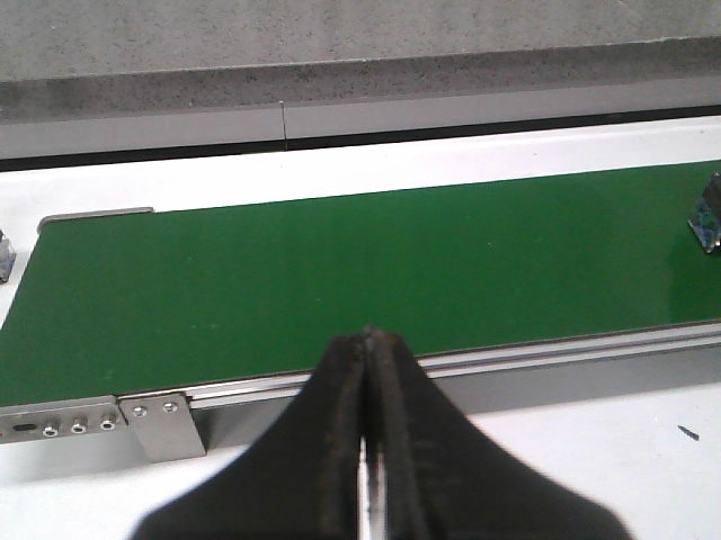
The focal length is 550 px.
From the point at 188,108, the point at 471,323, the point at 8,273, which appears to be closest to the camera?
the point at 471,323

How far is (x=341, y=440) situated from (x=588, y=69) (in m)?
0.565

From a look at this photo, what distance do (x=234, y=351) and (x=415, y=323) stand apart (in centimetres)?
10.5

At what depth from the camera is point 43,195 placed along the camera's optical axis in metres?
0.521

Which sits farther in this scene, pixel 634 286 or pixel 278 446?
pixel 634 286

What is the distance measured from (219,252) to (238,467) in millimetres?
314

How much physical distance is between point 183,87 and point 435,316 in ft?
1.093

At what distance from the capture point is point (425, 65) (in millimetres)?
526

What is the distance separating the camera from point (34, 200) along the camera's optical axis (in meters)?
0.516

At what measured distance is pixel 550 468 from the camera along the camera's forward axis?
334 mm

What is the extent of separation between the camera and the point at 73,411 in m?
0.289

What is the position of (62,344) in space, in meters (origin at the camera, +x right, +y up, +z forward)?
(-0.170, -0.057, 0.317)

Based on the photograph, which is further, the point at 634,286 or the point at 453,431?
the point at 634,286

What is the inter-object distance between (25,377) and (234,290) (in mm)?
120

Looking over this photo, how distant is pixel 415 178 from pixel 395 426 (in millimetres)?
474

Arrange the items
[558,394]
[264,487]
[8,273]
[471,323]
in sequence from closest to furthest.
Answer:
[264,487]
[471,323]
[558,394]
[8,273]

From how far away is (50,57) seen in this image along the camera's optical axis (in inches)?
20.17

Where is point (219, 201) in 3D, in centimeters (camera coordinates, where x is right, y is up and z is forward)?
(-13.3, 4.0, 51.5)

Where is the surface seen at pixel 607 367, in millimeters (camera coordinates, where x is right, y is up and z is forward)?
(170, -85, 385)

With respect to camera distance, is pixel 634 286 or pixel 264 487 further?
pixel 634 286

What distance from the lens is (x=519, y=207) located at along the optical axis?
0.403 meters

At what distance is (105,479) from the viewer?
329 mm

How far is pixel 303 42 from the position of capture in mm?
539
